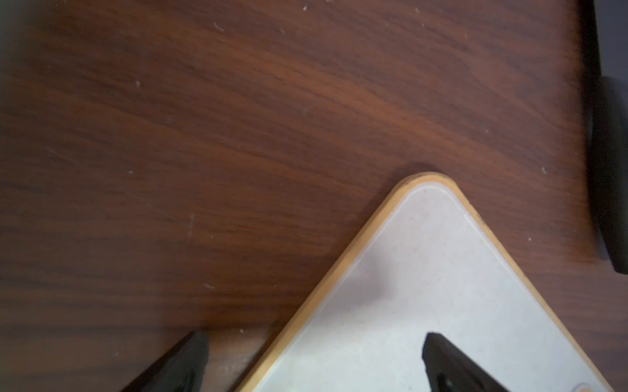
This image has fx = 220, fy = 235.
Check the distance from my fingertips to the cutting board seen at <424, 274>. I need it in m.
approximately 0.068 meters
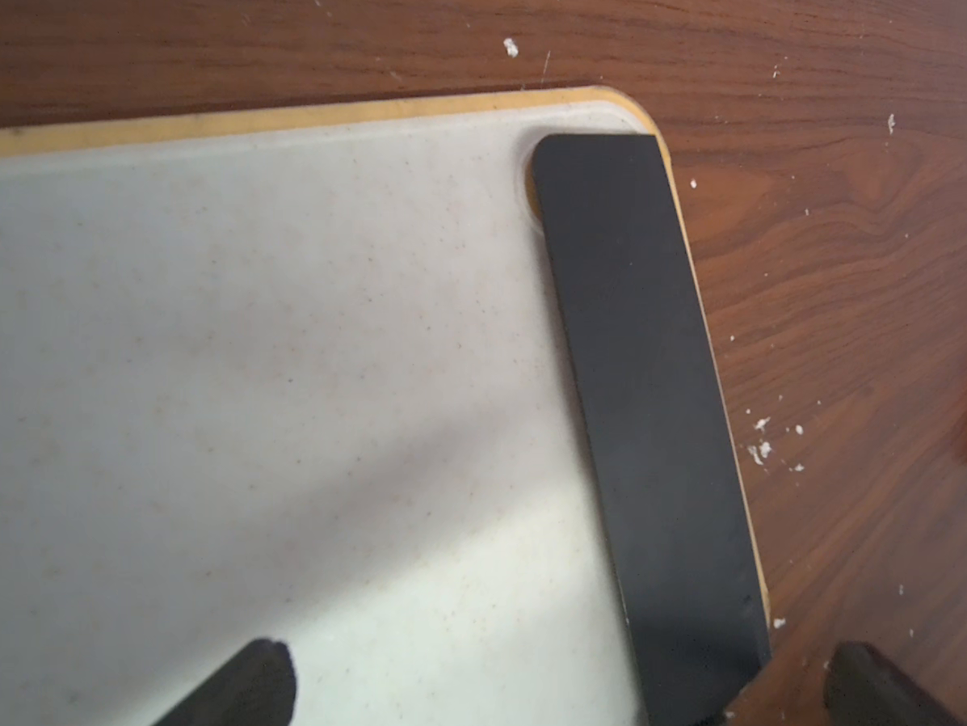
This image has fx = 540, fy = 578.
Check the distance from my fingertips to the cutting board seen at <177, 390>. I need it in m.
approximately 0.088 meters
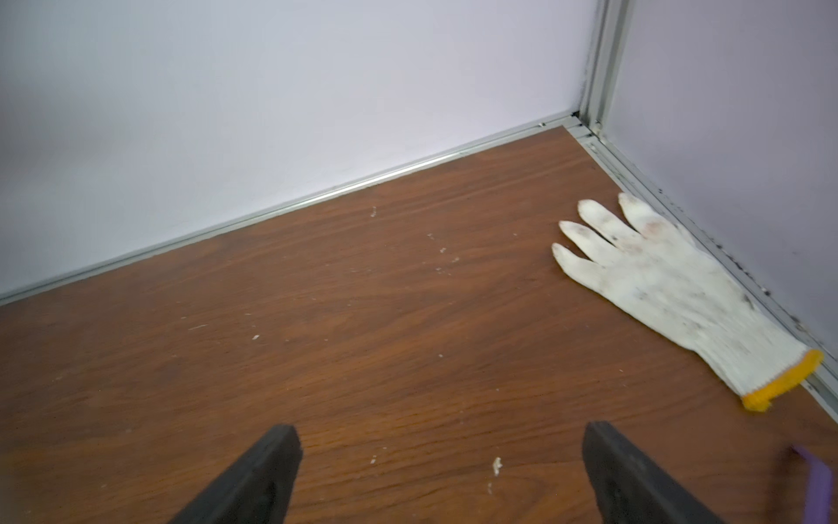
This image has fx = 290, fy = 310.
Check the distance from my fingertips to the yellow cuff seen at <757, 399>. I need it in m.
approximately 0.267 meters
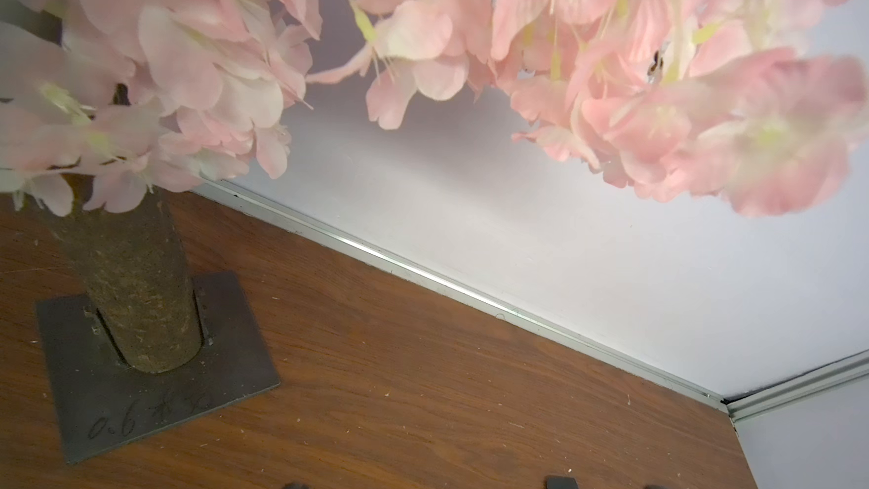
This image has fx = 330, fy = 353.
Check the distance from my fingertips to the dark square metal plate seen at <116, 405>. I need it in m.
approximately 0.338 meters
